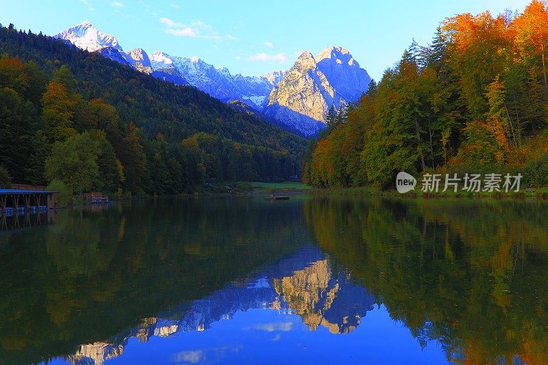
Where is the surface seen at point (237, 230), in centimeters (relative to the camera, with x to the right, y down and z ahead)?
(-221, 289, 2741)

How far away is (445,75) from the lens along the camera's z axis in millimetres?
73188

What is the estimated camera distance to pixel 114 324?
30.4 ft

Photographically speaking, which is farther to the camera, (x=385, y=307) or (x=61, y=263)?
(x=61, y=263)

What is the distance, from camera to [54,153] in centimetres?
6488

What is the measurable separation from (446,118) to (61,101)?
60.8 metres

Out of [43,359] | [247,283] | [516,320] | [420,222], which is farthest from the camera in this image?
[420,222]

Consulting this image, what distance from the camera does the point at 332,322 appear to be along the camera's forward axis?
31.1 feet

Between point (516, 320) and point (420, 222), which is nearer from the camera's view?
point (516, 320)

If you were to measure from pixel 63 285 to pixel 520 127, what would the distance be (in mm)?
62766

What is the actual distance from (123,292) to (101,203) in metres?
66.5

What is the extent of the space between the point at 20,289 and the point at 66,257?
5.34m

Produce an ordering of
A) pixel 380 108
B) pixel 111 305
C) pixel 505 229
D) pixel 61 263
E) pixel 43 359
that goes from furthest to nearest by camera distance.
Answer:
pixel 380 108 > pixel 505 229 > pixel 61 263 > pixel 111 305 > pixel 43 359

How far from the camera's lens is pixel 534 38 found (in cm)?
6544

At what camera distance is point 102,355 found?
7.73 m

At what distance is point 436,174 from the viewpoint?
208 feet

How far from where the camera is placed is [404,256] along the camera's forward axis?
16.5m

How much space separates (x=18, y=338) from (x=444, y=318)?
823 cm

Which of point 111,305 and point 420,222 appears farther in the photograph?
point 420,222

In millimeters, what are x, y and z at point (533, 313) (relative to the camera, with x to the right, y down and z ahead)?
(5316, 2689, 9297)

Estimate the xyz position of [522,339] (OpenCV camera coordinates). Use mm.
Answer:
(4332, 2729, 7910)

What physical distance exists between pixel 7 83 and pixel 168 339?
78.8 m

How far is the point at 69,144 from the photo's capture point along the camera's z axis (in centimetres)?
6612
